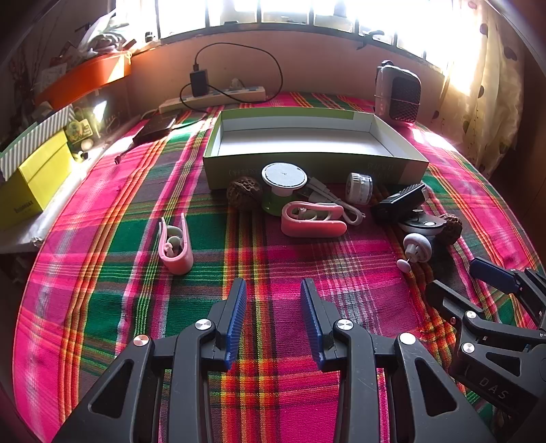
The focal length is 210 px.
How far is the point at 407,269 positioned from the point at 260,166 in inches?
5.66

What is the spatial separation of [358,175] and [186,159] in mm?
201

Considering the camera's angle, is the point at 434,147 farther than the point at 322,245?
Yes

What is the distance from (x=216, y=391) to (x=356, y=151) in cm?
28.6

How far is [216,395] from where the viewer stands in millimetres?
84

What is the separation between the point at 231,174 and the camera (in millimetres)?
178

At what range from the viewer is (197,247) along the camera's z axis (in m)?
0.149

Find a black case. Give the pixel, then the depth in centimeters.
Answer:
(399, 204), 14.9 centimeters

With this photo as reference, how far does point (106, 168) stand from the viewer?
24.1cm

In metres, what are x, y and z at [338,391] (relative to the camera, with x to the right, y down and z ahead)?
(0.035, 0.086, 0.085)

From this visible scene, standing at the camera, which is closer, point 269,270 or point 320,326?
point 320,326

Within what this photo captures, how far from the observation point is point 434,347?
0.093 metres

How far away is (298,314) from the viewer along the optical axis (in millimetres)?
118

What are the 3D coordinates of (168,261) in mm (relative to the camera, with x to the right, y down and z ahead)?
(-67, 19, 122)

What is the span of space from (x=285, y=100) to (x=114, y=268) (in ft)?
1.547

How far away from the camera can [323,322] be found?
0.257 feet

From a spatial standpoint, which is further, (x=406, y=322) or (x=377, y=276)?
(x=377, y=276)

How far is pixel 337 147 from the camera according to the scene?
251 millimetres

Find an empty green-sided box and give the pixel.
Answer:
[307,167]

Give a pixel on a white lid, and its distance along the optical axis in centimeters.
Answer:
(283, 184), 14.5 centimeters

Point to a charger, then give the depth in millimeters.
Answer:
(199,83), 378 millimeters

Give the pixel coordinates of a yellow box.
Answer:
[34, 181]

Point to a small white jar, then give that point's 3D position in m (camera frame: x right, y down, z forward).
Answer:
[358,187], at (0.071, -0.036, 0.162)
